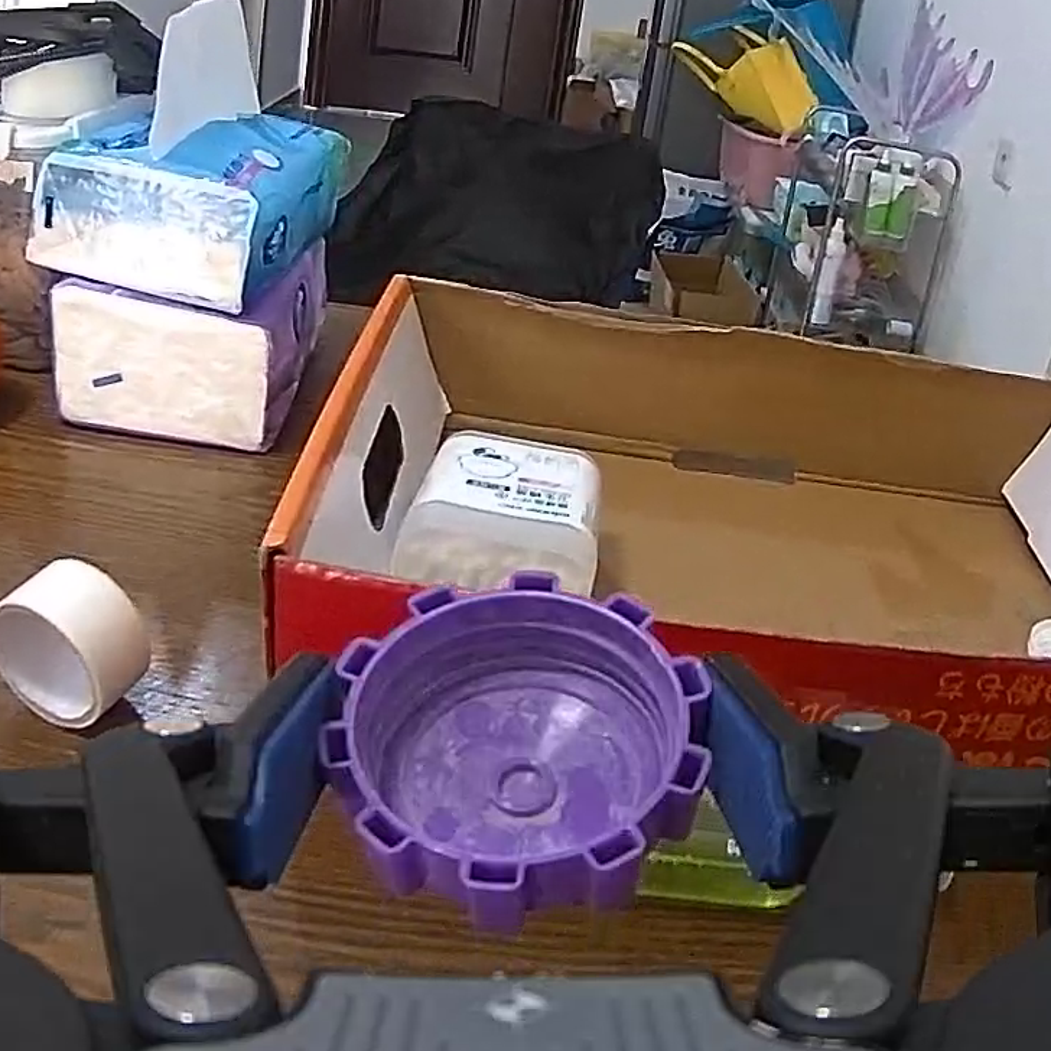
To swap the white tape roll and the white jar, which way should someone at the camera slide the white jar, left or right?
left
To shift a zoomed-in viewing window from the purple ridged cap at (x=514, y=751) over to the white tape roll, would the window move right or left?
left
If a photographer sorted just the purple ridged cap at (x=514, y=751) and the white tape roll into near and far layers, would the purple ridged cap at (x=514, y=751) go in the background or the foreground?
the foreground
